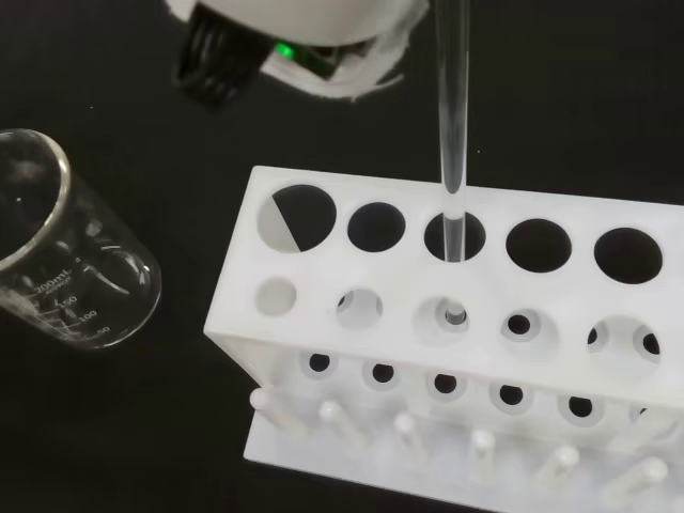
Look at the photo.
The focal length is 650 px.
If you measured straight from pixel [637, 341] to the white test tube rack located at [428, 321] with a ruler, what would you get? No need to be exact. ~115 mm
Need to know the nearer one: the white test tube rack located at [428, 321] or pixel [160, 495]. The white test tube rack located at [428, 321]
How distant is pixel [122, 115] from pixel [62, 445]? No need to be exact. ~193 mm
i need the depth for pixel [122, 115]
No need to be exact. ~395 mm
